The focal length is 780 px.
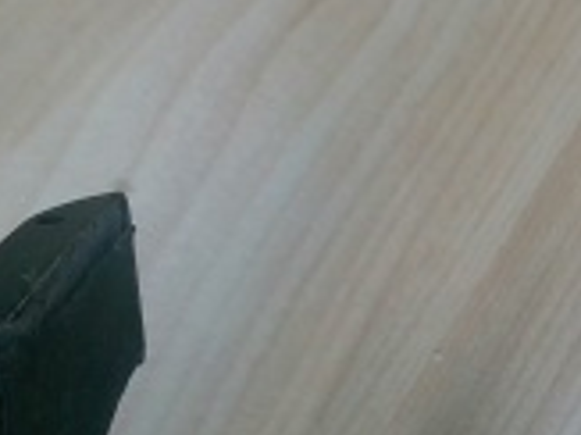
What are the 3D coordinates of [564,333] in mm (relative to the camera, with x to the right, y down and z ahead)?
(55, 23, 150)

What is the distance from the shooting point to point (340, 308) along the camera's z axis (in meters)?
0.154

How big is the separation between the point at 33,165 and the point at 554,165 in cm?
11.3

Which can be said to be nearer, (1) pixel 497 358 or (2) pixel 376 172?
(1) pixel 497 358

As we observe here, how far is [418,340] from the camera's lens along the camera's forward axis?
15.0 cm

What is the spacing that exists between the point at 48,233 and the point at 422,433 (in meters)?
0.080

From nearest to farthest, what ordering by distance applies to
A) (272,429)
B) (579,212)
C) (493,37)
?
(272,429), (579,212), (493,37)

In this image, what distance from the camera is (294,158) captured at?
0.172m

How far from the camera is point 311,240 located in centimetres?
16.2

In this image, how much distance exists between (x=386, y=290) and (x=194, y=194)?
0.046 metres

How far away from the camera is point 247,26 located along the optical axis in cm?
19.1

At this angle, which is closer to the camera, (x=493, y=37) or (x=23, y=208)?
(x=23, y=208)

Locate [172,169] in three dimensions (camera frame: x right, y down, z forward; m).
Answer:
(-0.025, -0.010, 0.171)

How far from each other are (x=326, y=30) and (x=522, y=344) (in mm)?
89

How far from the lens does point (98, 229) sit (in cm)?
9.7

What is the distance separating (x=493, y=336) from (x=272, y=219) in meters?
0.052

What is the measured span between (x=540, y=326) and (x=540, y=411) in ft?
0.057

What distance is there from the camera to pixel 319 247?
6.32 inches

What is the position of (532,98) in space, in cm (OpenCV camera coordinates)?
(5.7, -2.8, 17.9)

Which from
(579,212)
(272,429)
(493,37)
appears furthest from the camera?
(493,37)

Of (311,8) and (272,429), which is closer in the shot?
(272,429)

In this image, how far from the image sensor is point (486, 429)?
14.1 cm

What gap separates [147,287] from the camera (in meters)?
0.157
